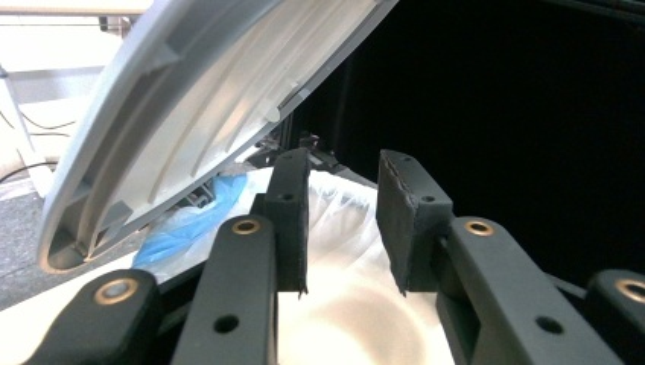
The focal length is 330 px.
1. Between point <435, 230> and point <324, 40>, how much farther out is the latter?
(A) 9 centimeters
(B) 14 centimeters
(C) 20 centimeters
(A) 9 centimeters
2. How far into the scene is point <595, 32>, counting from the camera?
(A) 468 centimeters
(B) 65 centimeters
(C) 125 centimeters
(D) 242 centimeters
(B) 65 centimeters
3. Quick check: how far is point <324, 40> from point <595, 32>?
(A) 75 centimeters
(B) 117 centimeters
(A) 75 centimeters
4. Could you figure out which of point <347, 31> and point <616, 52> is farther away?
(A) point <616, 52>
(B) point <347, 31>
(A) point <616, 52>
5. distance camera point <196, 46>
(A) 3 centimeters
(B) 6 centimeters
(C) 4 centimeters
(B) 6 centimeters
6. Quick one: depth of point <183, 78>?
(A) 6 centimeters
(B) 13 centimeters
(A) 6 centimeters
